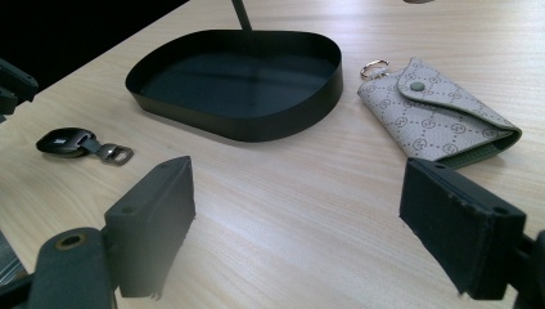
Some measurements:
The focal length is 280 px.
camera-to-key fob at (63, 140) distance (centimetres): 32
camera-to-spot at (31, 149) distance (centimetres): 36
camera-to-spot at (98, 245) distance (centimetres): 6
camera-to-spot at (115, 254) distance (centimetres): 7
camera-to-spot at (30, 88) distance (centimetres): 26
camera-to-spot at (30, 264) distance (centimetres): 22
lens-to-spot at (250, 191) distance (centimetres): 22
